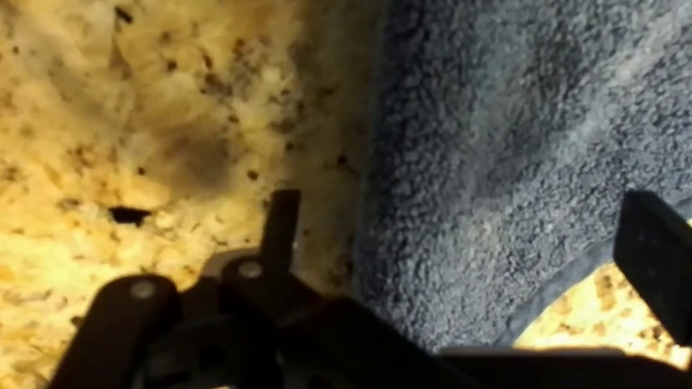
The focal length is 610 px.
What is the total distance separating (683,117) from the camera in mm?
177

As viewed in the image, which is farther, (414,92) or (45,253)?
(45,253)

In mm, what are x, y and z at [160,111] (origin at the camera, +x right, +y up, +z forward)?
(-47, 21, 153)

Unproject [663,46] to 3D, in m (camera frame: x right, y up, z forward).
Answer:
(0.084, 0.039, 0.160)

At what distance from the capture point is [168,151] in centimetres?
15.9

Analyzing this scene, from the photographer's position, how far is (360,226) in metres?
0.179

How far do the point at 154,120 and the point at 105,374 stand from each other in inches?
3.14

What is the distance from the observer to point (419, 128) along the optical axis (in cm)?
15.2

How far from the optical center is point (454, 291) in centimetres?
19.4

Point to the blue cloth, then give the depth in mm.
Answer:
(562, 73), 156 mm

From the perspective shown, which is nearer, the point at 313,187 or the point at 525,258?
the point at 313,187

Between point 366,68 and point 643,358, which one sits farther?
point 366,68

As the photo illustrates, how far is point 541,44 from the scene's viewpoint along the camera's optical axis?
0.488 feet

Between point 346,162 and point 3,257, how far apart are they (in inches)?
3.80

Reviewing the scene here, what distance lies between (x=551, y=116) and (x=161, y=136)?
0.340 ft

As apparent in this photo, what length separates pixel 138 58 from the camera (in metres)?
0.145

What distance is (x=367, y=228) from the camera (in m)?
0.175

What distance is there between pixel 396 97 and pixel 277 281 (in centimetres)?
5.7
